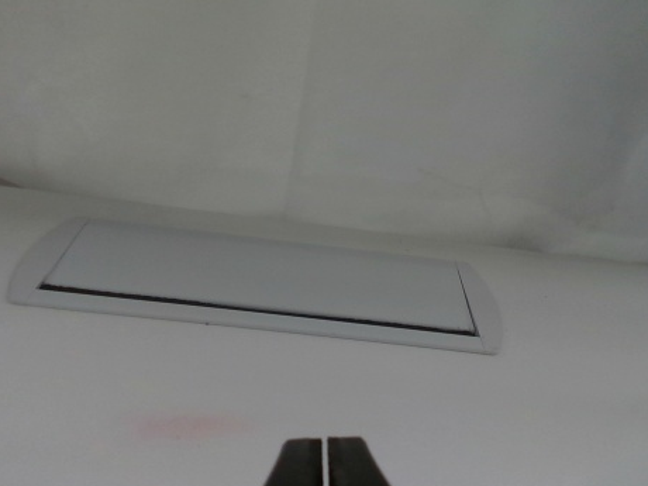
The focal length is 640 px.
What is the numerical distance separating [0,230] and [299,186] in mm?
234

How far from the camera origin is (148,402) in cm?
36.1

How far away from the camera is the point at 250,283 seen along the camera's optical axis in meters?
0.478

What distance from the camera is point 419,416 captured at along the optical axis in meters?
0.379

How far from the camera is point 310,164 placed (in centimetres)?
53.7

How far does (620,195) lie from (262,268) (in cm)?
31.5

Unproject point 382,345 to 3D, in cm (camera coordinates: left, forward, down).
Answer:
(-4.0, 43.2, 7.0)

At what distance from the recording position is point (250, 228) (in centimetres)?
55.2

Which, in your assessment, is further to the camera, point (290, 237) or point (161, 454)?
point (290, 237)

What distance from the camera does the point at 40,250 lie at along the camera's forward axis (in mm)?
480

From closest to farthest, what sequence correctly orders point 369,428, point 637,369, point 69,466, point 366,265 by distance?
point 69,466
point 369,428
point 637,369
point 366,265

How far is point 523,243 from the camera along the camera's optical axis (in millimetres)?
570

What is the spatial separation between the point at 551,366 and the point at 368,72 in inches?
10.06

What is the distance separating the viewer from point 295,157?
1.755 feet

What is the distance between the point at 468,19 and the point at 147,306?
30.8cm

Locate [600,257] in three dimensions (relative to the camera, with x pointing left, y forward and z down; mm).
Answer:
(-255, 581, 13)

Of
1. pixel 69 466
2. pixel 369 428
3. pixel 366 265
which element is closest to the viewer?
pixel 69 466

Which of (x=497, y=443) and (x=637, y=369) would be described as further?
(x=637, y=369)

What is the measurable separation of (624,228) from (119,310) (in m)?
0.433

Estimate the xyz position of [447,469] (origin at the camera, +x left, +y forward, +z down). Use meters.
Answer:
(-0.067, 0.348, 0.124)

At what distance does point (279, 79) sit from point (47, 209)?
0.220 m

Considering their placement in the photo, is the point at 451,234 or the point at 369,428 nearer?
the point at 369,428

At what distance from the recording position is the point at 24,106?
526 mm
